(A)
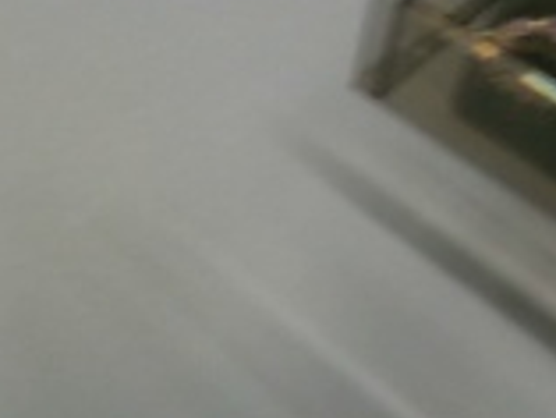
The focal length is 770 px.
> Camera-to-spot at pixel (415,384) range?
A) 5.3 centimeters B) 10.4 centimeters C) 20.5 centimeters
C) 20.5 centimeters
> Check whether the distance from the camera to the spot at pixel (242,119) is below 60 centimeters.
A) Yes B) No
A) Yes
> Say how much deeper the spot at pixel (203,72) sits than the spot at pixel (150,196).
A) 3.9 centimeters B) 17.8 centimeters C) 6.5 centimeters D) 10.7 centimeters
A) 3.9 centimeters
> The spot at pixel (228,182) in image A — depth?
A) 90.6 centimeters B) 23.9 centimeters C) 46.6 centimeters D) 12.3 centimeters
B) 23.9 centimeters
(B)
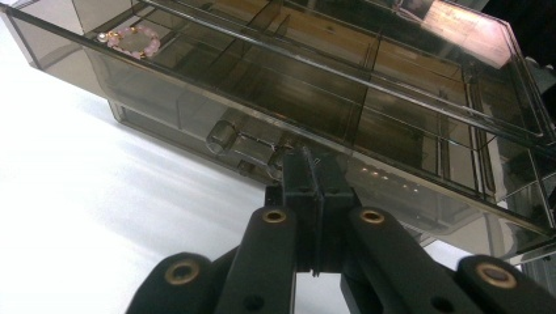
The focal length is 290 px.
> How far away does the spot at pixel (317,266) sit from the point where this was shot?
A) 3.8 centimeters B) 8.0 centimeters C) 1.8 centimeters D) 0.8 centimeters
B) 8.0 centimeters
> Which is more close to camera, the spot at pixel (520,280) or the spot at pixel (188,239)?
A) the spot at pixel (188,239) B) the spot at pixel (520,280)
B) the spot at pixel (520,280)
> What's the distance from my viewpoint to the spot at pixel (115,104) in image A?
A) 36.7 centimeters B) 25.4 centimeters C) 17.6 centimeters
B) 25.4 centimeters
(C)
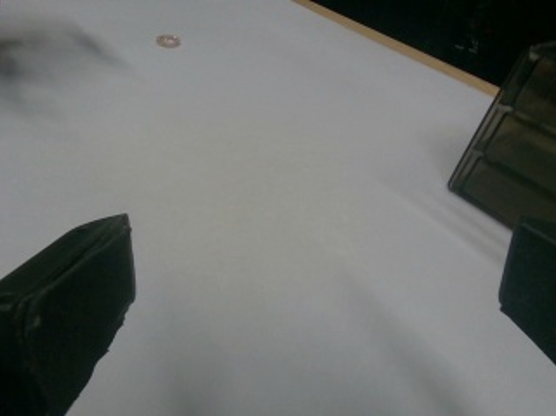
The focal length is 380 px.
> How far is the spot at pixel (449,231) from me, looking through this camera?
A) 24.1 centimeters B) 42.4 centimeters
A) 24.1 centimeters
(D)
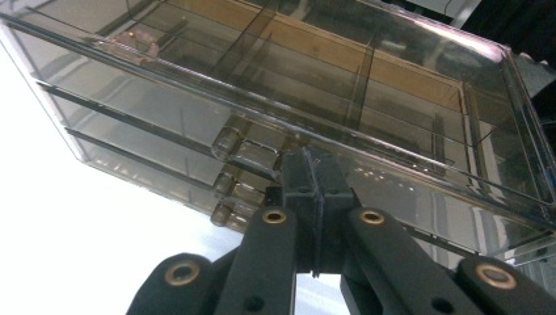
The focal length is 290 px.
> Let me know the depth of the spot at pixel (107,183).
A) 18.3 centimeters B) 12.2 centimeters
A) 18.3 centimeters
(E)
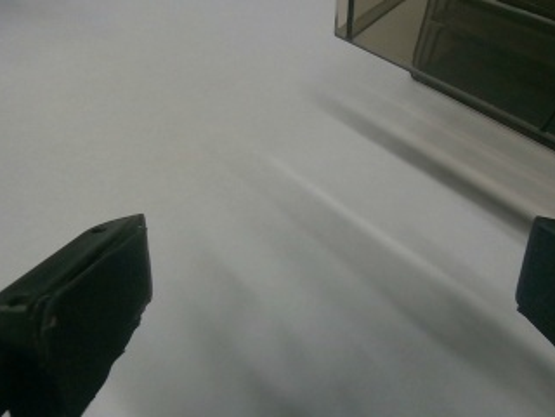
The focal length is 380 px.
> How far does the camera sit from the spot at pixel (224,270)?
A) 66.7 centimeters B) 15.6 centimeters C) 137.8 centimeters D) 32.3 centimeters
B) 15.6 centimeters
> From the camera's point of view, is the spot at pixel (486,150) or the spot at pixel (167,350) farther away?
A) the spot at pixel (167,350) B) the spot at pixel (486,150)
B) the spot at pixel (486,150)
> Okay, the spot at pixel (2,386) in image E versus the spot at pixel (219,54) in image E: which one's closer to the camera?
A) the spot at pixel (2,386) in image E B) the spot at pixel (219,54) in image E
A) the spot at pixel (2,386) in image E
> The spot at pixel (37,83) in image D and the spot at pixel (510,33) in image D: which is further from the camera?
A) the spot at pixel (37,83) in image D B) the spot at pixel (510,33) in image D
B) the spot at pixel (510,33) in image D
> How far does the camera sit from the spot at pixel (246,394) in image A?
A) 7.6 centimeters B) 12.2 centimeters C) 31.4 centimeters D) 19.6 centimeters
D) 19.6 centimeters
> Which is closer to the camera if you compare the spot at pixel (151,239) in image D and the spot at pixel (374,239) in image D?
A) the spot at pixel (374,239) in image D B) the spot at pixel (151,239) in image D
A) the spot at pixel (374,239) in image D
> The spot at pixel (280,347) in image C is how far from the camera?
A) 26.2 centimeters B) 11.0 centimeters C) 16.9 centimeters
C) 16.9 centimeters
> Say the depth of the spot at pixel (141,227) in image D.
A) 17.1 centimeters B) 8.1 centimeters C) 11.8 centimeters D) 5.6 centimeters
A) 17.1 centimeters
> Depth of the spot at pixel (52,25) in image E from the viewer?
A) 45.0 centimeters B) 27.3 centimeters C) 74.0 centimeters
B) 27.3 centimeters
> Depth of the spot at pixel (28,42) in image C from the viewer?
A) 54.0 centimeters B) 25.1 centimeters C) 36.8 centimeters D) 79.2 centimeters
C) 36.8 centimeters
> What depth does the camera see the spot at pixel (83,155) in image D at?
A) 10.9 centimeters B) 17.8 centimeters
B) 17.8 centimeters
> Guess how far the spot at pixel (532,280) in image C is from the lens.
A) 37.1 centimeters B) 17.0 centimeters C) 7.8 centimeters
C) 7.8 centimeters
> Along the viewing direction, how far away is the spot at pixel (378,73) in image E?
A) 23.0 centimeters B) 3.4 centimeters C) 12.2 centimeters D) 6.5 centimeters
A) 23.0 centimeters
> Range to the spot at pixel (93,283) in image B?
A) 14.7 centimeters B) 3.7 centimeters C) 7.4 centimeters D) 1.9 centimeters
A) 14.7 centimeters
